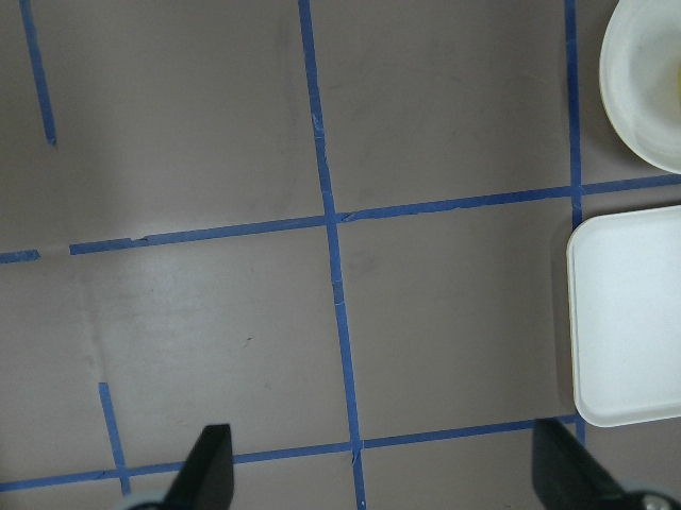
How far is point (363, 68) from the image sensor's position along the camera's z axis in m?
0.446

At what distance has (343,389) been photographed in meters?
0.504

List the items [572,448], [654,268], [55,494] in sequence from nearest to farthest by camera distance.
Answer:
[572,448], [654,268], [55,494]

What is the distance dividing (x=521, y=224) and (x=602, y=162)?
95 millimetres

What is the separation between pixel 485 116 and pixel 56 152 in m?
0.396

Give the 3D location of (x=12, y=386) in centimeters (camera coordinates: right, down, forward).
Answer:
(-33.2, 13.2, 49.5)

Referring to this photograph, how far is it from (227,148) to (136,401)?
0.889ft

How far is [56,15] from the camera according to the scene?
1.415ft

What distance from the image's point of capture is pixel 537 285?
0.489 m

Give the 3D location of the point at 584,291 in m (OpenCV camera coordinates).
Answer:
(0.239, 0.036, 0.489)

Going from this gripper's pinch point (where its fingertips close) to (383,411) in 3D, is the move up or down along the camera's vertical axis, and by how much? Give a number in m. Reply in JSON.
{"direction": "down", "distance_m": 0.104}

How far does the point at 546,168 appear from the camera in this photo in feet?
1.534

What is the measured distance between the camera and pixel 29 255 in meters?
0.470

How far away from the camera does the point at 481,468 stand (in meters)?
0.525

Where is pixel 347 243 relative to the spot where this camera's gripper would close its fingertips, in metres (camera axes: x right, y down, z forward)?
(-0.007, -0.068, 0.316)

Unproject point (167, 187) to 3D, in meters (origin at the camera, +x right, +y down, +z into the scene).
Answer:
(-0.163, -0.063, 0.461)

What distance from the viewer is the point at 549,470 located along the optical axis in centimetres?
13.3

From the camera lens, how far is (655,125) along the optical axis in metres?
0.459

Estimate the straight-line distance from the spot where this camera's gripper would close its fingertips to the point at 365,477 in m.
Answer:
0.406

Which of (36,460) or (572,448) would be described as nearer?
(572,448)

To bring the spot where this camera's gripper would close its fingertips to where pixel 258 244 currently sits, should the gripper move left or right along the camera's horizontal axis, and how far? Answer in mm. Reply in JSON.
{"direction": "left", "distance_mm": 93}

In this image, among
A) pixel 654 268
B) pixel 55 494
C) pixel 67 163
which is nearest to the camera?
pixel 67 163

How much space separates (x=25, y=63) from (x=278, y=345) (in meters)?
0.346

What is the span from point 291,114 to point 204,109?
0.078m

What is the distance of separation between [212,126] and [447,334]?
301mm

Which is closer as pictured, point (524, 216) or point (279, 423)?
point (524, 216)

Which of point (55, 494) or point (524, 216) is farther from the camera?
point (55, 494)
